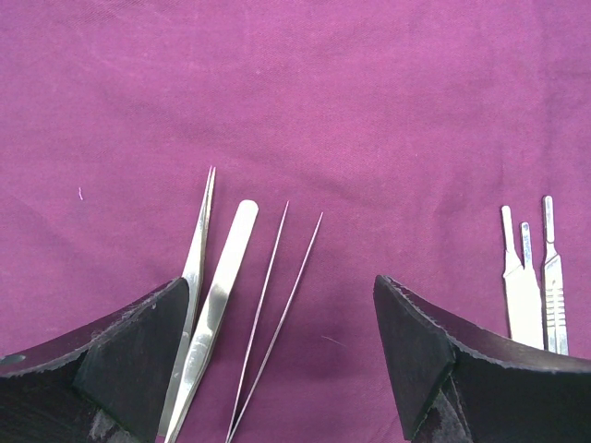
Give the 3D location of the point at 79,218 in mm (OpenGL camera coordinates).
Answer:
(-107, 3, -172)

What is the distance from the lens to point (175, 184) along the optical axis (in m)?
0.173

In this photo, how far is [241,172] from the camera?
0.570 ft

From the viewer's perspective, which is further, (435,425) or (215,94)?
(215,94)

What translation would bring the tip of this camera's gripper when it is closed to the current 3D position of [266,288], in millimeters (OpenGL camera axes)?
(-9, -6, -24)

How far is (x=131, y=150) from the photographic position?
0.173 meters

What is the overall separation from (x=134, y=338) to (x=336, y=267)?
0.100 metres

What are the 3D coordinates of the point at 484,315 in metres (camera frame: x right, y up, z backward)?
(0.090, -0.045, -0.176)

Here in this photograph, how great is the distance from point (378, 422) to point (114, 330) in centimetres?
13.9

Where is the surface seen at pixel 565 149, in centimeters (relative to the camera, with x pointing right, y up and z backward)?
(13.2, 3.8, -17.7)

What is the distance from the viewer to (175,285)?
13.4cm

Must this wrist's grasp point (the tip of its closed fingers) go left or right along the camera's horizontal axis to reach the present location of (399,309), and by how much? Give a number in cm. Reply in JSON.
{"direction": "right", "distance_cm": 3.9}

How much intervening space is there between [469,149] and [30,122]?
8.43 inches

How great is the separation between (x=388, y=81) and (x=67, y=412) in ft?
0.571

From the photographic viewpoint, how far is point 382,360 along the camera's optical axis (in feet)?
0.575

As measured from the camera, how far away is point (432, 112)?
6.92 inches

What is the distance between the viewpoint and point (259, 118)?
0.174 meters

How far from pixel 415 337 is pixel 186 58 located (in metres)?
0.160

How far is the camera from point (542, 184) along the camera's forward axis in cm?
17.7

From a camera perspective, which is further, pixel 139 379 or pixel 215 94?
pixel 215 94

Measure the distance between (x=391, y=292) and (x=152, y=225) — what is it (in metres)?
0.116

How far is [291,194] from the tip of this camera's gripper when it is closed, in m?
0.047

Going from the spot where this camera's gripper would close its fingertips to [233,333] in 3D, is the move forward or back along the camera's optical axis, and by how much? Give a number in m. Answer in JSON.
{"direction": "forward", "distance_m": 0.025}

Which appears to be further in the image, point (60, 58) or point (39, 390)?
point (60, 58)

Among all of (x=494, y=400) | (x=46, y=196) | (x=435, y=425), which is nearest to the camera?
(x=494, y=400)

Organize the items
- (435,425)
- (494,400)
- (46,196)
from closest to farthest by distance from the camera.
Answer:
(494,400)
(435,425)
(46,196)

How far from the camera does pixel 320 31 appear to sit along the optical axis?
0.574 feet
